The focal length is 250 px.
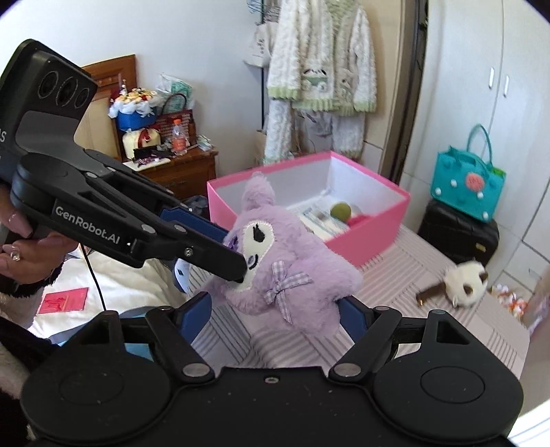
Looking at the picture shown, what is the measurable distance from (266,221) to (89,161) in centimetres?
12.7

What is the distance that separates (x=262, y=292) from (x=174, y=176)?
3.674 ft

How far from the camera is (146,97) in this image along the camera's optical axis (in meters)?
0.965

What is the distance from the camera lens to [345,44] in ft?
2.891

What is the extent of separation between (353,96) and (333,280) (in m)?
1.222

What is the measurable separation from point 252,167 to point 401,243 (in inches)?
55.52

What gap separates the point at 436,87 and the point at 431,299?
97.2 cm

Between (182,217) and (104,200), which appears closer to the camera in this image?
(104,200)

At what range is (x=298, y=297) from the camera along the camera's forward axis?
0.457ft

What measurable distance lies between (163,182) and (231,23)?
1.019m

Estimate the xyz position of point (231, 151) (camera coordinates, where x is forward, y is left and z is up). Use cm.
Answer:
(163.6, 26.1, 58.9)

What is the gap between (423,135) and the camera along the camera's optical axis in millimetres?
944

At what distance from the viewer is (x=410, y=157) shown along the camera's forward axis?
1044mm

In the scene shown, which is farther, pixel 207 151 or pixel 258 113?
pixel 258 113

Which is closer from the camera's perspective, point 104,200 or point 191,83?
point 104,200

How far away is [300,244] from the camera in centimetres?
15.5

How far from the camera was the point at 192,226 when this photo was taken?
0.587 ft

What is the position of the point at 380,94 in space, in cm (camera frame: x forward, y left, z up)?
(109.5, -57.1, 75.2)

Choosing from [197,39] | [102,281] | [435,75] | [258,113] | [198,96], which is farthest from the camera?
[258,113]

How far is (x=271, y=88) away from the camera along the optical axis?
90.5 centimetres

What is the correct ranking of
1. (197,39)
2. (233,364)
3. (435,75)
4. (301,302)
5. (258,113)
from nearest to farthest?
(301,302), (233,364), (435,75), (197,39), (258,113)

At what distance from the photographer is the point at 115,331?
0.222ft

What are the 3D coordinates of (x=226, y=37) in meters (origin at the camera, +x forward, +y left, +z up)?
(1.133, 0.259, 1.171)
